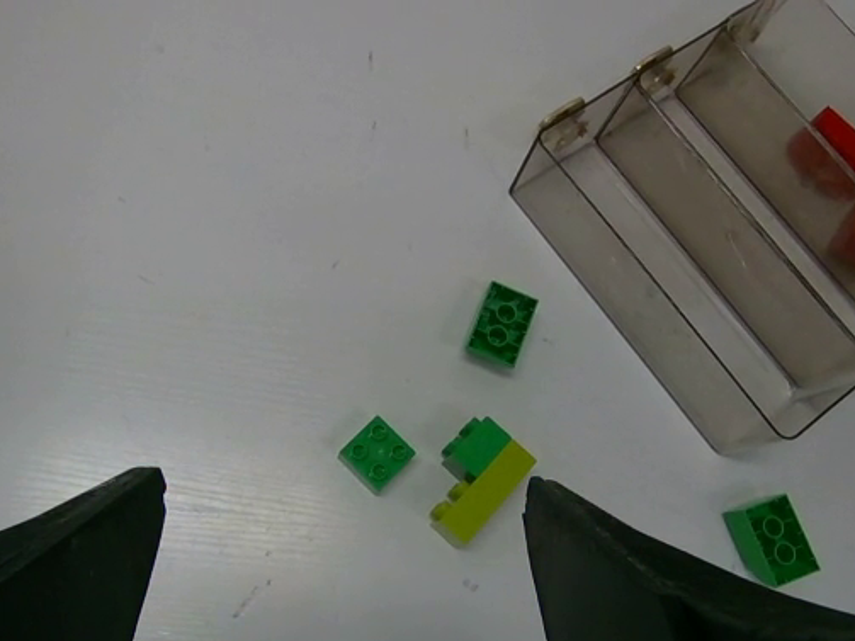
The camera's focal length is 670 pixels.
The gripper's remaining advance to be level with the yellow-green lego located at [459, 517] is 11 cm.
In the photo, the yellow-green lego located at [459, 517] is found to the right of the gripper.
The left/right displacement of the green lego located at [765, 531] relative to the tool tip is 24 cm right.
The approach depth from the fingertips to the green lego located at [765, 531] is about 11 cm.
